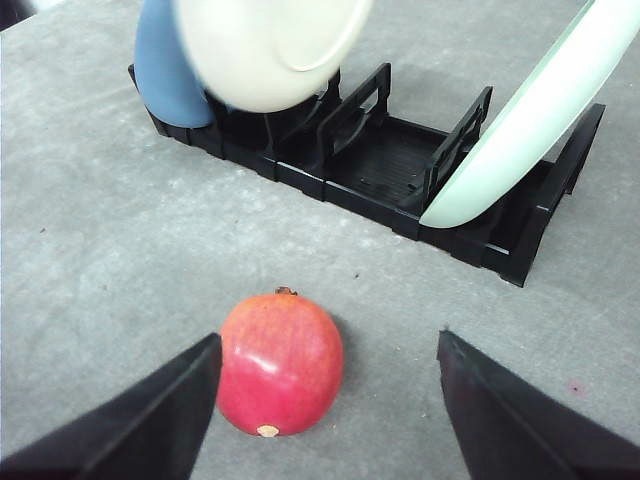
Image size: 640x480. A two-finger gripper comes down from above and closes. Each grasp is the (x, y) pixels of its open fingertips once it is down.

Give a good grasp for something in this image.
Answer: [[207, 403], [350, 332]]

